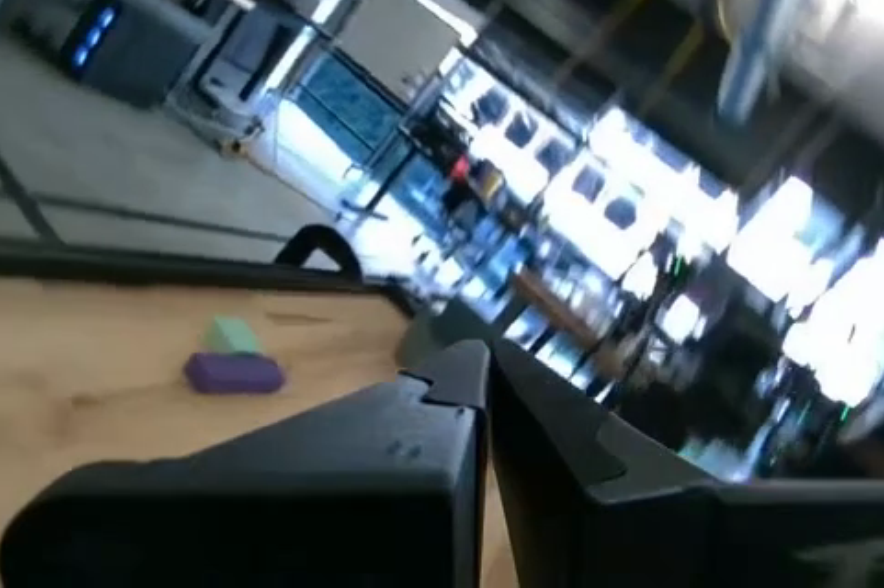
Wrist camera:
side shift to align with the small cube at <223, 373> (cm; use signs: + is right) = -15.1
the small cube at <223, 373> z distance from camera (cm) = 40.1
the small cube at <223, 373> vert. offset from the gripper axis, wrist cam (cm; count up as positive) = -15.2
